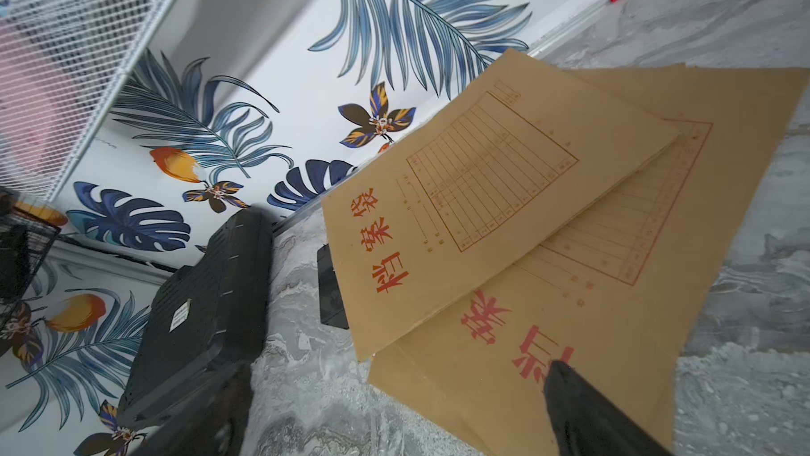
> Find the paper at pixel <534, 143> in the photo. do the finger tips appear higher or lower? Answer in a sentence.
In the photo, the finger tips appear lower than the paper at pixel <534, 143>.
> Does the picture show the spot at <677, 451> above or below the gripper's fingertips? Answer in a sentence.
In the picture, the spot at <677, 451> is below the gripper's fingertips.
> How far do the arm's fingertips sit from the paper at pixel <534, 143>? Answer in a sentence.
The gap from the gripper tips to the paper at pixel <534, 143> is around 11.8 inches.
